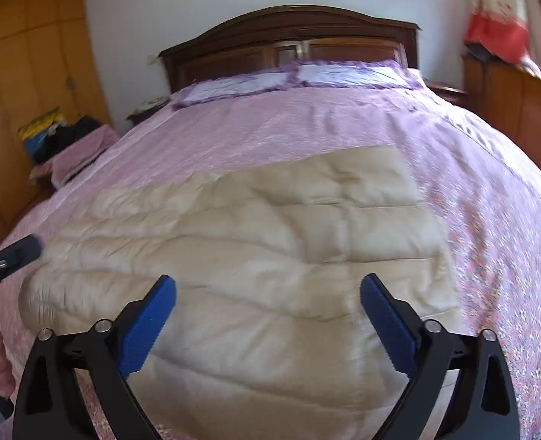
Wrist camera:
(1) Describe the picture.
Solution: Black gripper fingers with blue pads reach toward a puffy beige quilted item lying on a bed with a pink floral cover and a dark wooden headboard.
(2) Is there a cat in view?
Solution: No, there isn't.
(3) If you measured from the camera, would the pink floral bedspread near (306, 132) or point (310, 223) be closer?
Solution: Point (310, 223) sits closer.
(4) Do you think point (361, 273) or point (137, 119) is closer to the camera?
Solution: Going with point (361, 273).
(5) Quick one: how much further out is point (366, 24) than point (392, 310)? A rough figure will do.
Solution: 106 cm, approximately.
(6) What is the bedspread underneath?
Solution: The bedspread is under a beige quilted, padded item.
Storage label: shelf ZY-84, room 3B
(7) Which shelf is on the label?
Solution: Shelf ZY-84
